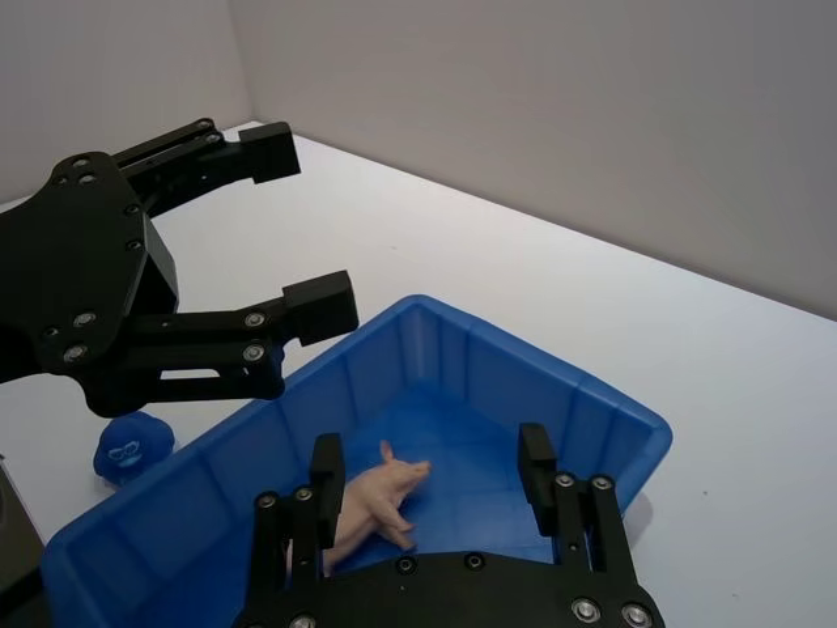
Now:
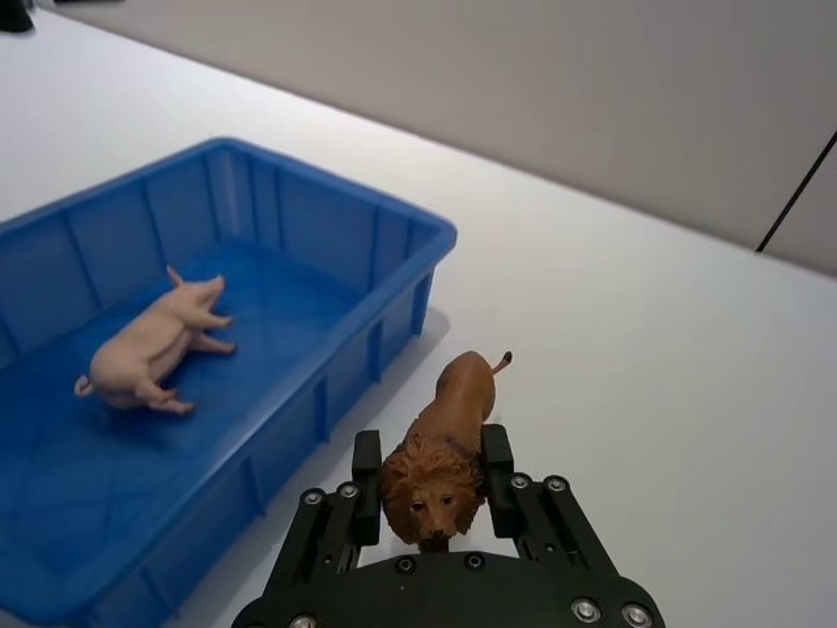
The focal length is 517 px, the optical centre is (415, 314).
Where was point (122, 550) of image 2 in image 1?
out of view
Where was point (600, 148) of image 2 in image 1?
out of view
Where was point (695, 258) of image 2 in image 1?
out of view
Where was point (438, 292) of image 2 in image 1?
hidden
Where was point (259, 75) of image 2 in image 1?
[439, 173]
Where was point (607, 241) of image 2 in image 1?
out of view
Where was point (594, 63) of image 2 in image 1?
out of view
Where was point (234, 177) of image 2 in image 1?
[424, 331]
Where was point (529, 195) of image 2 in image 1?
[741, 319]
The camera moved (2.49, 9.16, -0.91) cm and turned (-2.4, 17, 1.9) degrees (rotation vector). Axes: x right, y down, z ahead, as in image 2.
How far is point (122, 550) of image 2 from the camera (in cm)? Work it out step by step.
In image 1: out of view, so can't triangulate
Depth by eye ≈ 14.4 cm
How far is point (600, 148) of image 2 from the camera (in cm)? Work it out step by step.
In image 1: out of view, so can't triangulate
Depth by eye ≈ 48.4 cm
